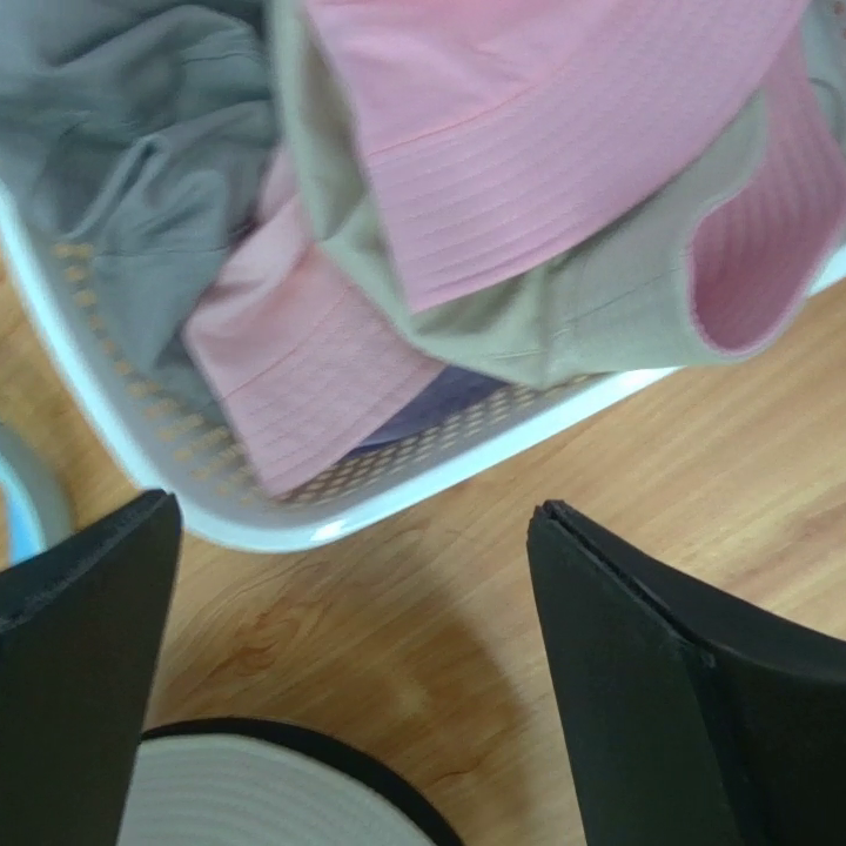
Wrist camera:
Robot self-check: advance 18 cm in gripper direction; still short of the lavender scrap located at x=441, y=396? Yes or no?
no
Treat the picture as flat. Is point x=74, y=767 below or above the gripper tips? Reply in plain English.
Point x=74, y=767 appears below the gripper tips in the picture.
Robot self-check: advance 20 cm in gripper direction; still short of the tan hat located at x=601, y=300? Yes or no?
no
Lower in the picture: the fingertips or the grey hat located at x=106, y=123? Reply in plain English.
The fingertips are lower in the picture.
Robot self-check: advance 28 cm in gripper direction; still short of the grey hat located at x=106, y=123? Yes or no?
no
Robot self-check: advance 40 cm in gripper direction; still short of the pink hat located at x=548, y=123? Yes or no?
no
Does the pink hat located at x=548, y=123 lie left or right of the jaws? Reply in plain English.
Horizontally, the pink hat located at x=548, y=123 is offset from the gripper to the right.
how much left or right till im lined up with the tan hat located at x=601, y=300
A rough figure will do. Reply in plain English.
The arm's lateral step to align the jaws with the tan hat located at x=601, y=300 is 8 cm right.
